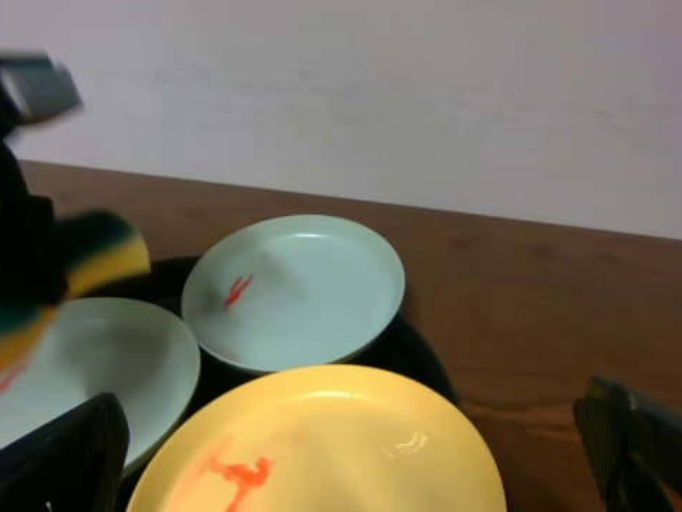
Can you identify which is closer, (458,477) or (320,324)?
(458,477)

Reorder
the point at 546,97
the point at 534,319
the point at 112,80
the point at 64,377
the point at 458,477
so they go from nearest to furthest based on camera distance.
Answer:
the point at 458,477 → the point at 64,377 → the point at 534,319 → the point at 546,97 → the point at 112,80

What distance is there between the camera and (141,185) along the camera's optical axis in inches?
25.77

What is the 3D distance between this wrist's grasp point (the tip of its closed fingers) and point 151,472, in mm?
192

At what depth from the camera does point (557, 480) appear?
0.265 m

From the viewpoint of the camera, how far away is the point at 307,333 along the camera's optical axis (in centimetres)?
35.7

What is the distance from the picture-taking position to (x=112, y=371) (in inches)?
12.85

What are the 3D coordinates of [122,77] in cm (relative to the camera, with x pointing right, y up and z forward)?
(-29.5, 24.1, 61.8)

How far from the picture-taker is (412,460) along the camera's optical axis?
26.0cm

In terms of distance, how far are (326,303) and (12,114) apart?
9.71 inches

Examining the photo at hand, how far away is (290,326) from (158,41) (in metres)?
0.437

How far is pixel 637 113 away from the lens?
0.497m

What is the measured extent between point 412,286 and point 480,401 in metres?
0.147

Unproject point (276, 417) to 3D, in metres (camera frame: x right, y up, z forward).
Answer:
(-0.040, -0.100, 0.284)

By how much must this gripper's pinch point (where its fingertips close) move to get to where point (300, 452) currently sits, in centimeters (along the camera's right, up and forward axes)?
(-2.3, -7.9, 17.1)

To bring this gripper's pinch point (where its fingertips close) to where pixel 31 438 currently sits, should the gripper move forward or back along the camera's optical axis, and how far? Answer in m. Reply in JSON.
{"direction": "back", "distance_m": 0.022}

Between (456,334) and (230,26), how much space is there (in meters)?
0.445

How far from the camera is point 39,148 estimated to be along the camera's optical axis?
714 mm

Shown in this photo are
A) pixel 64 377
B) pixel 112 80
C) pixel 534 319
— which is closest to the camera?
pixel 64 377

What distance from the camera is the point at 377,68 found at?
53.7 centimetres

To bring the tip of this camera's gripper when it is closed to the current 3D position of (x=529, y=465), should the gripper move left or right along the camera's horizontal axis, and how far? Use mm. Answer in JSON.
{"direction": "right", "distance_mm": 112}

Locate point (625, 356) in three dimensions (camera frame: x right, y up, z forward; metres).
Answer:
(0.224, -0.079, 0.361)

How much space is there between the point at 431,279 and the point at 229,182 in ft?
1.136

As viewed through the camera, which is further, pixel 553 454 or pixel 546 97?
pixel 546 97

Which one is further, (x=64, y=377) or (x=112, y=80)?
(x=112, y=80)

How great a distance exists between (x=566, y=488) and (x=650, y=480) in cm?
21.4

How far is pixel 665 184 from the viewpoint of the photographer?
52.4 cm
